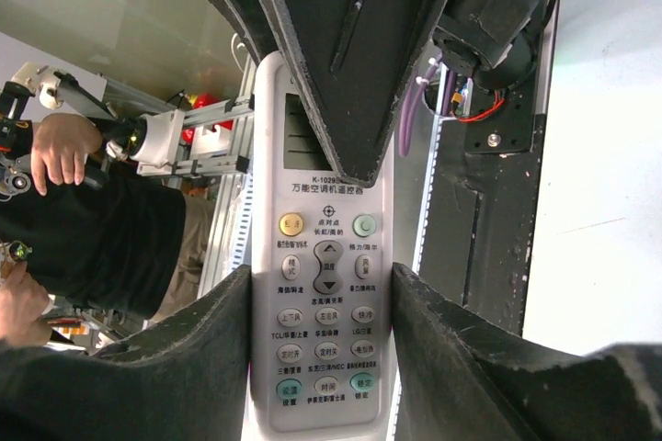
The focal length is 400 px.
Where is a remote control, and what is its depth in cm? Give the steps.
Location: (321, 385)
Edges: (252, 245), (390, 247)
Size in the image = √((390 − 252)² + (247 − 245)²) = 138 px
Actual size ≈ 4.6 cm
Distance from the camera = focal length × actual size / size in the image = 400 × 4.6 / 138 = 13.3 cm
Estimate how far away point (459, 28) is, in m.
0.338
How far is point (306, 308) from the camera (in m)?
0.124
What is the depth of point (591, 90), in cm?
39.3
